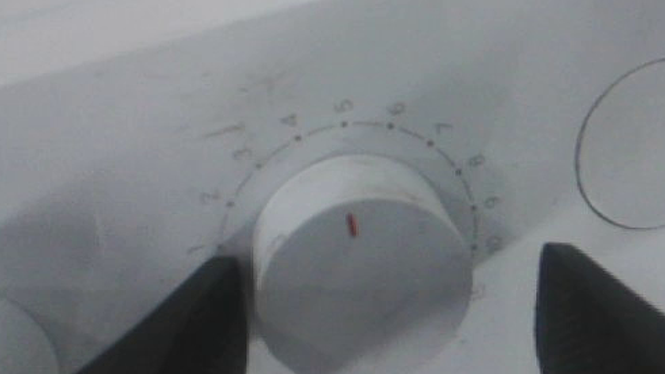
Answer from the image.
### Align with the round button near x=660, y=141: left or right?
right

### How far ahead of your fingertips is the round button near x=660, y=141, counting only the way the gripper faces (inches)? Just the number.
0.7

